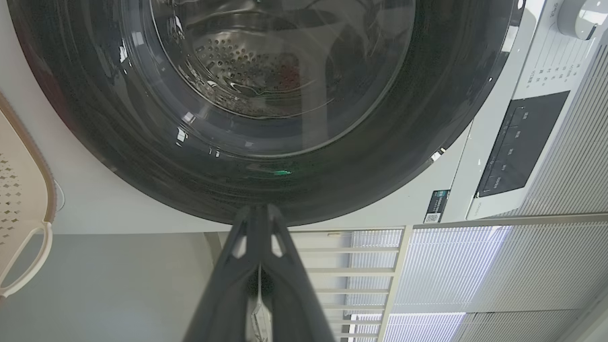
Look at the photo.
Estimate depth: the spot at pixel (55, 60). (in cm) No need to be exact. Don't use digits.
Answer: Twenty-nine centimetres
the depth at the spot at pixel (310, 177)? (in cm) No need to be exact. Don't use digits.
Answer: Forty-one centimetres
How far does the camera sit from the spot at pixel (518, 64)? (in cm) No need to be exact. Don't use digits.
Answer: Thirty-eight centimetres
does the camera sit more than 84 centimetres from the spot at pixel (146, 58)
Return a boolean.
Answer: False
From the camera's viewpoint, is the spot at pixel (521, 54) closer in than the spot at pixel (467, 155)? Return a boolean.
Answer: True
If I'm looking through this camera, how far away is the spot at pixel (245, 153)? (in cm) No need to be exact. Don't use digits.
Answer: Forty-two centimetres
